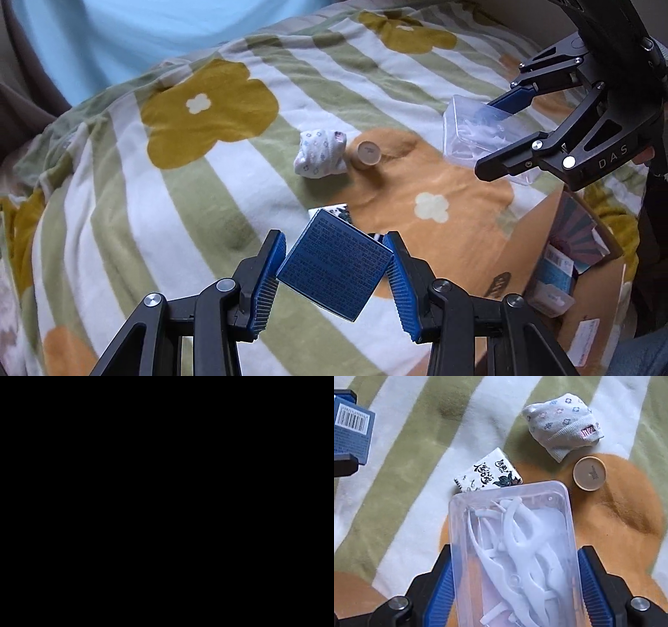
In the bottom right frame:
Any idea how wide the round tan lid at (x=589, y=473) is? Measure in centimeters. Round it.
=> 3cm.
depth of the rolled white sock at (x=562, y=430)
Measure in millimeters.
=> 266mm.
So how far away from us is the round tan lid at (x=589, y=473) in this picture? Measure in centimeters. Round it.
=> 25cm.
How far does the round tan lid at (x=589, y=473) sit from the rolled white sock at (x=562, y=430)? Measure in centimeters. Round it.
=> 5cm.
